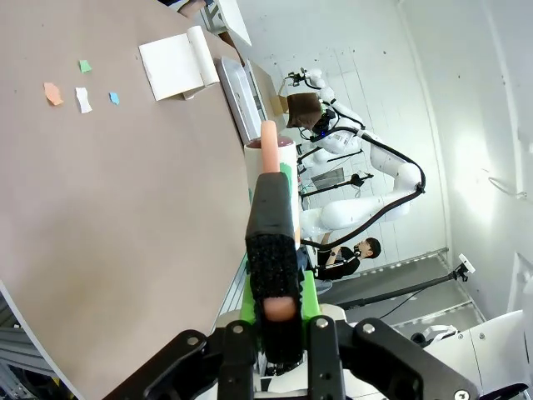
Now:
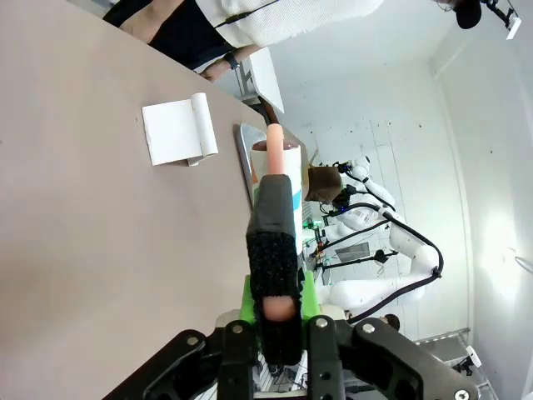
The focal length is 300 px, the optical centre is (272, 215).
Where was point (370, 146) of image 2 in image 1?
[335, 73]
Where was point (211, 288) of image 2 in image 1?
[221, 217]
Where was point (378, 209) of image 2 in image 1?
[356, 132]
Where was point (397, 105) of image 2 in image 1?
[361, 33]
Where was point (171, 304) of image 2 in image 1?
[193, 235]
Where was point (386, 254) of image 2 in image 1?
[361, 178]
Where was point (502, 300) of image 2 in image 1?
[478, 220]
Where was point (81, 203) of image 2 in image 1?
[101, 142]
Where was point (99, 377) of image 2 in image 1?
[146, 318]
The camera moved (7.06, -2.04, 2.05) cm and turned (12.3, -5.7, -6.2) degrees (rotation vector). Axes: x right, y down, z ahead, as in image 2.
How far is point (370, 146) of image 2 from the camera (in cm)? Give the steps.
Match in image 1: (335, 73)
Lens distortion: too large to triangulate
Estimated depth ≈ 412.8 cm
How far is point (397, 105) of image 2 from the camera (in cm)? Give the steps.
Match in image 1: (361, 33)
Lens distortion: too large to triangulate
Estimated depth ≈ 398.6 cm
